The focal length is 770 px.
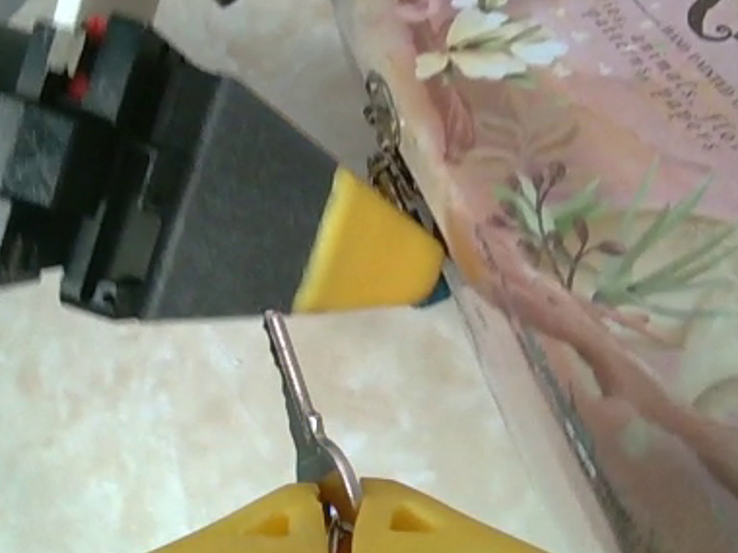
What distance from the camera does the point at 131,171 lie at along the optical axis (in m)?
0.173

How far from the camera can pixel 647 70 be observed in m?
0.162

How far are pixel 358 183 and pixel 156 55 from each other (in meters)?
0.054

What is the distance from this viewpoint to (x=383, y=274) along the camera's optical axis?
7.16 inches

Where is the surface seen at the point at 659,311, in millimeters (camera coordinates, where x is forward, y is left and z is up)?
(132, -49, -6)

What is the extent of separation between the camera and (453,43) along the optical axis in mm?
181

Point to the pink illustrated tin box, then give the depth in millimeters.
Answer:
(676, 270), 135 millimeters

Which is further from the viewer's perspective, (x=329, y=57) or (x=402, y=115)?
(x=329, y=57)

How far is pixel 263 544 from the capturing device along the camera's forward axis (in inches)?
3.00

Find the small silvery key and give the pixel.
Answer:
(296, 408)

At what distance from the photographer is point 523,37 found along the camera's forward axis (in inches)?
6.94

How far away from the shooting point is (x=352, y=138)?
1.160 ft

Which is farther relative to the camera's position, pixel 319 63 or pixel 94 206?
pixel 319 63

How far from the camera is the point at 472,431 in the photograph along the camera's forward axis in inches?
10.37

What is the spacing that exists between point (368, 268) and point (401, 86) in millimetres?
44

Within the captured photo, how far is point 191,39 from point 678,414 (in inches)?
16.00

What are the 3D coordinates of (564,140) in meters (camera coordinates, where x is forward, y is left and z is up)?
(0.156, -0.039, 0.028)

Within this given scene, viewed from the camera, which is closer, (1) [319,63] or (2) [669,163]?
(2) [669,163]

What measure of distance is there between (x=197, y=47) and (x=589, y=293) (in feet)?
1.223
